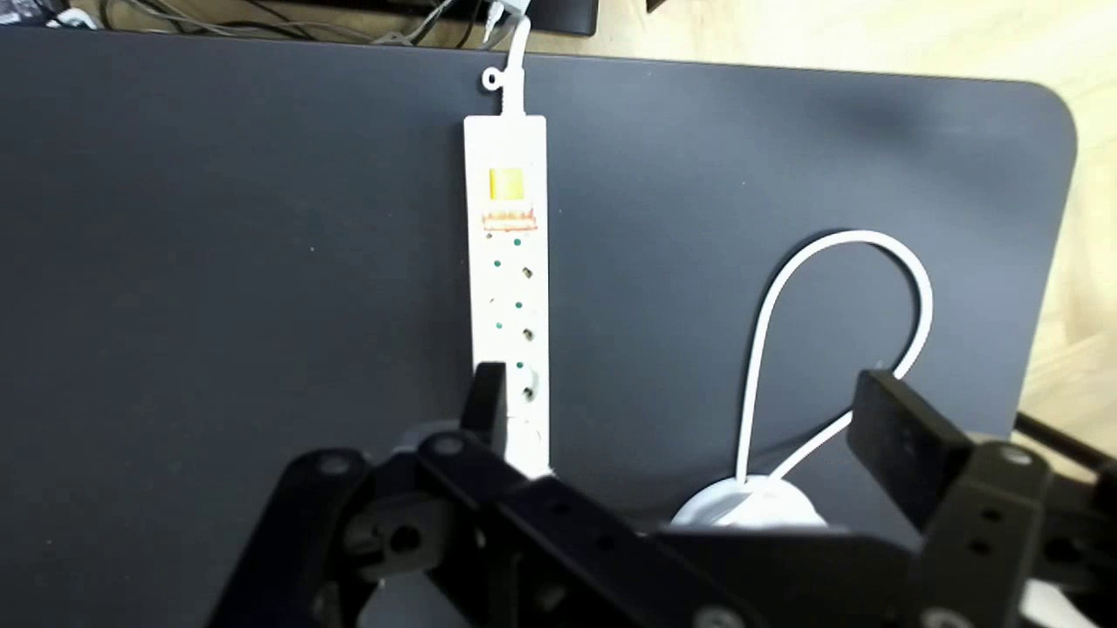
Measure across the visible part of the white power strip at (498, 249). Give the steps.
Real size: about 5.2 cm
Opposite edges: (468, 250), (548, 248)
Size in the image = sqrt((548 - 468)^2 + (250 - 248)^2) = 80 px
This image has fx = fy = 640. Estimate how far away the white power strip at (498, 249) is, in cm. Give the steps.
Distance from the camera = focal length * real size / size in the image = 640 * 5.2 / 80 = 41.6 cm
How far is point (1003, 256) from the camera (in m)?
0.492
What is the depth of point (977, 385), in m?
0.520
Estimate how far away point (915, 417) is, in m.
0.132
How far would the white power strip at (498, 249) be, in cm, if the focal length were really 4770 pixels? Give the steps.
Distance from the camera = focal length * real size / size in the image = 4770 * 5.2 / 80 = 310.1 cm
